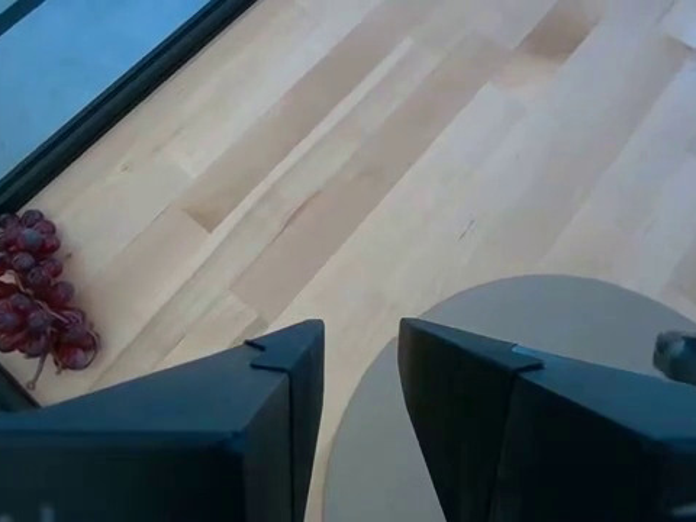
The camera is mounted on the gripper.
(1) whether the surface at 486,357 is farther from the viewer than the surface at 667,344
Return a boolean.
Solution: False
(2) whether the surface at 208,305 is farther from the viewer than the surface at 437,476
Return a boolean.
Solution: True
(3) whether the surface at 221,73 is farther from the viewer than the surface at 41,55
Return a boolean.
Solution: False
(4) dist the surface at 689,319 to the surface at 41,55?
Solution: ~172.4 centimetres
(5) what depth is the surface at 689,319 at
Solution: ~40.4 centimetres
